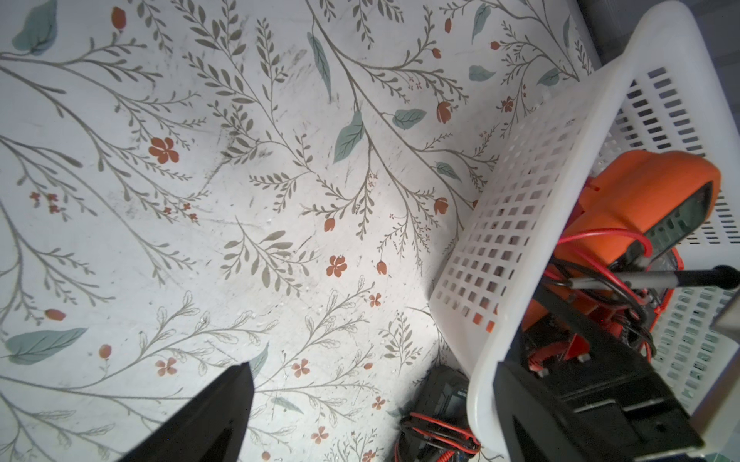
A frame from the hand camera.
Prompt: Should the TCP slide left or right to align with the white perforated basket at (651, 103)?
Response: Easy: right.

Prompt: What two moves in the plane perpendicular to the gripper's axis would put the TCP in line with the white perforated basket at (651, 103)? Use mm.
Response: Move 209 millimetres right and 81 millimetres up.

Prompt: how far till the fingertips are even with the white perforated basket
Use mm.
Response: Around 149 millimetres forward.

